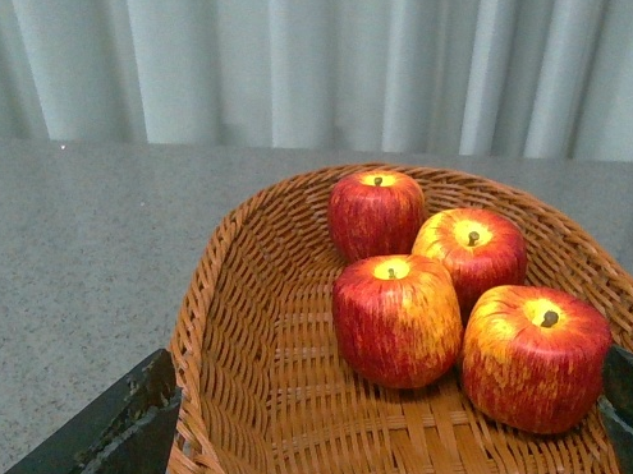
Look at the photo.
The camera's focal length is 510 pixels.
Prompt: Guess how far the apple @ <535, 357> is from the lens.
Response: 8.7 in

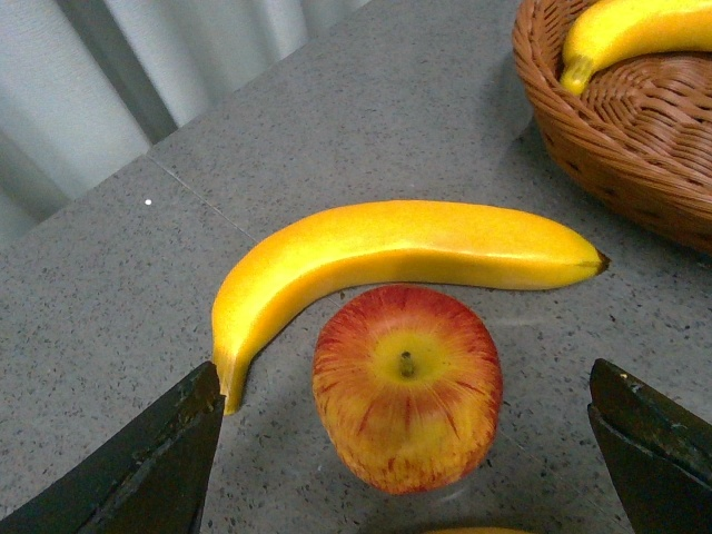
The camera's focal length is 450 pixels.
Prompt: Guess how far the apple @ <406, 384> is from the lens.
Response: 5.5 in

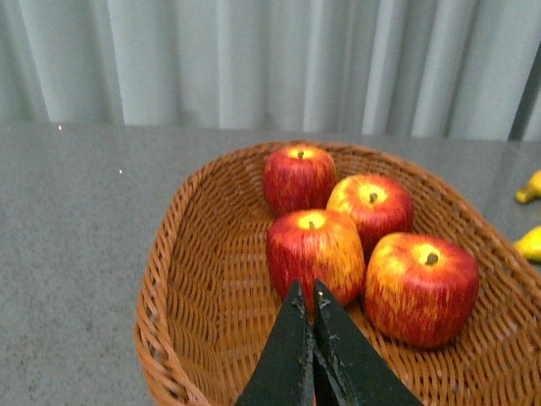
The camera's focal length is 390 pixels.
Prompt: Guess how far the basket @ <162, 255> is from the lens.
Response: 10.0 in

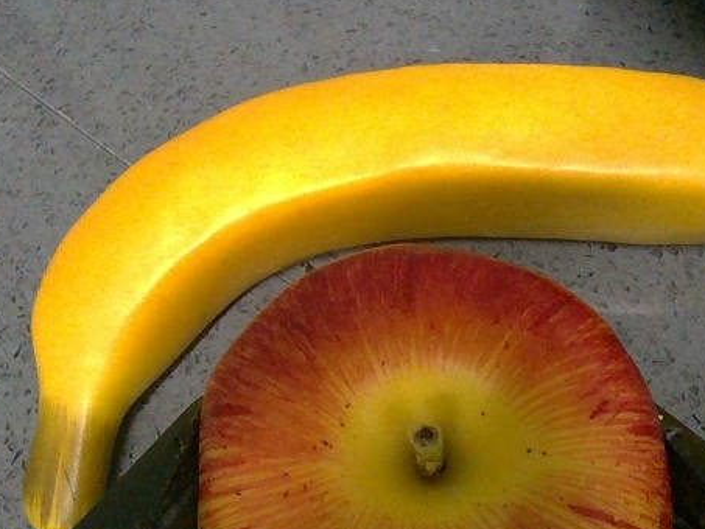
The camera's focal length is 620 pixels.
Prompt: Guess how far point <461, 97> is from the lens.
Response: 5.4 in

